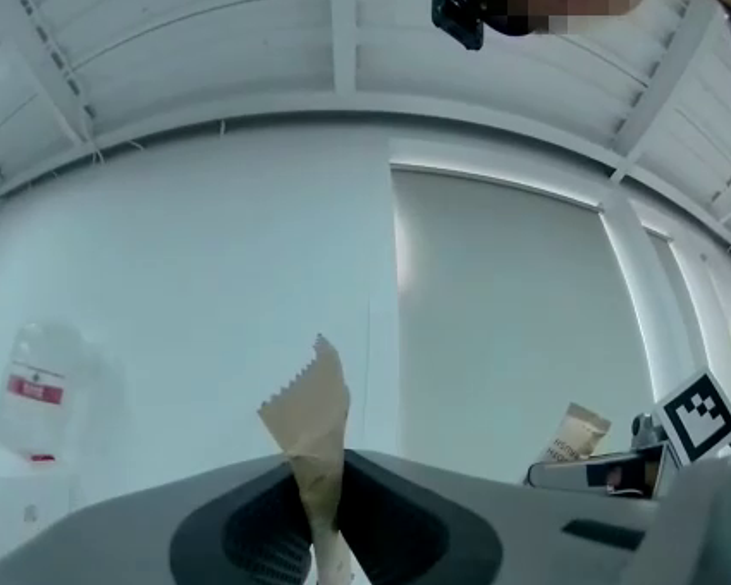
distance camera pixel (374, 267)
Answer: 37.1 inches
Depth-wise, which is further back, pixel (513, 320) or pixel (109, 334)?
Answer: Pixel (513, 320)
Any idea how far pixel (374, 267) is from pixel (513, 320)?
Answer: 26.6 inches
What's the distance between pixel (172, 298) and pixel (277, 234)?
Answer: 18.8 inches
